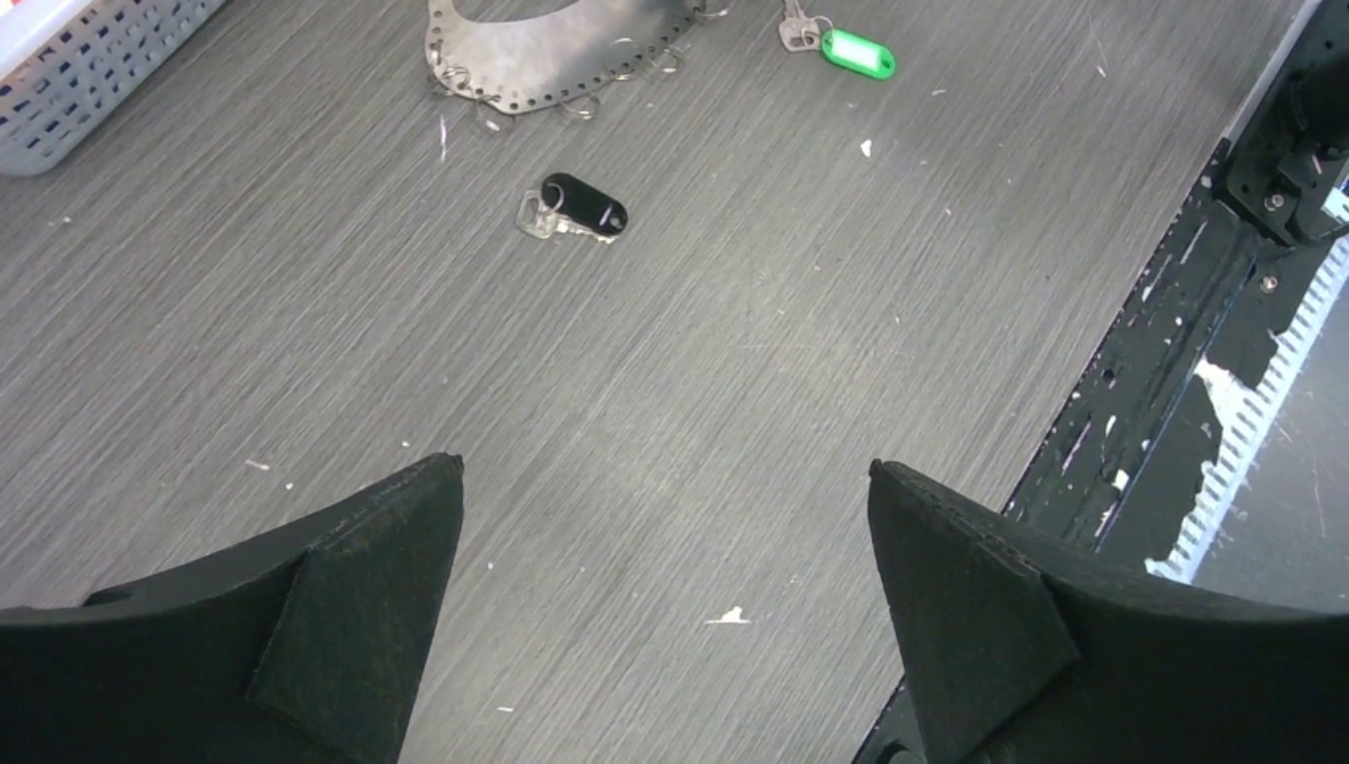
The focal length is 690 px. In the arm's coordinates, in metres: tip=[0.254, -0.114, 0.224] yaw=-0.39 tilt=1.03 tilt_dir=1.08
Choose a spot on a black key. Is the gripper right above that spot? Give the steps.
Black key: at (592, 207)
Spot straight below the gripper: (597, 481)
Offset right in the image ~ -0.007 m
Offset up in the image ~ 0.145 m
Image right, in the arm's axes = (cos(yaw), sin(yaw)) = (cos(-0.39), sin(-0.39)) = (0.925, -0.380)
Image up, in the arm's axes = (-sin(yaw), cos(yaw)) = (0.380, 0.925)
Move = offset right * image right + offset up * image up = -0.007 * (0.925, -0.380) + 0.145 * (0.380, 0.925) = (0.049, 0.137) m
Target = tip + move = (0.254, -0.114) + (0.049, 0.137) = (0.303, 0.023) m
Distance to move = sqrt(0.049**2 + 0.137**2) = 0.145 m
Lined up (within 0.02 m)? 0.145 >= 0.02, so no
